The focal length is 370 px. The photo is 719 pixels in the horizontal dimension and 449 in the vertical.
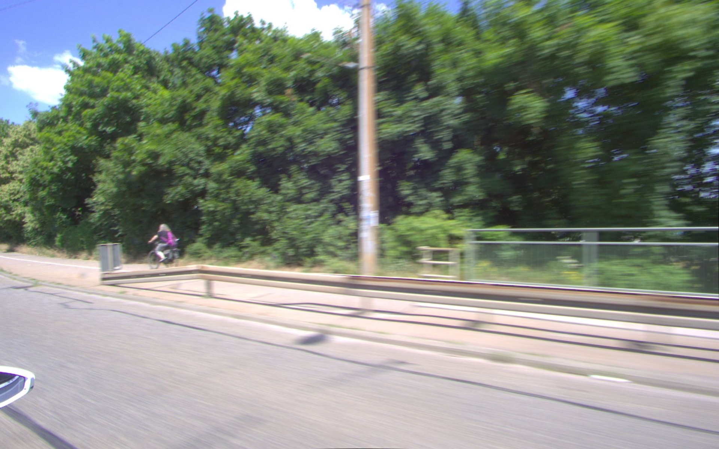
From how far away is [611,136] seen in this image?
967cm

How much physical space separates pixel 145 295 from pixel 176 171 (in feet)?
23.8

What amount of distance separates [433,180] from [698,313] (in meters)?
8.19

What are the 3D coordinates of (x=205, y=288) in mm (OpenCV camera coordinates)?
(-4047, 1445, 9642)

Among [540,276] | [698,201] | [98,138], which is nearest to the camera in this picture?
[540,276]

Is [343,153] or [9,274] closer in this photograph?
[343,153]

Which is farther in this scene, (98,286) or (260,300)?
(98,286)

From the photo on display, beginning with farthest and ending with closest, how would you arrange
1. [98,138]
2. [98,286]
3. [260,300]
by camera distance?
1. [98,138]
2. [98,286]
3. [260,300]

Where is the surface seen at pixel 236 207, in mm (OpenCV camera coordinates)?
(-4622, -842, 13737)

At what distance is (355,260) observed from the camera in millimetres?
11433

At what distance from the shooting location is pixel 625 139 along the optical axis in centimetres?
935

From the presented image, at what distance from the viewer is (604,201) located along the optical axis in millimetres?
9514

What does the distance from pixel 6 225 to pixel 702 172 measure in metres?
43.7

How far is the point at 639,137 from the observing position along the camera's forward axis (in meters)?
9.43

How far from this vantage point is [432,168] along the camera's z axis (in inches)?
466

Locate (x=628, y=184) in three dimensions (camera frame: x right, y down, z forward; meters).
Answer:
(6.66, -1.11, 9.11)

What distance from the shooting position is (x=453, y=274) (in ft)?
29.5

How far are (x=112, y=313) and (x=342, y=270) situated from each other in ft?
18.2

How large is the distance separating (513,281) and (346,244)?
503 cm

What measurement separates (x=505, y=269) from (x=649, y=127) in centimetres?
465

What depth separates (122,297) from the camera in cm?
889

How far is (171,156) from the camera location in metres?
14.4
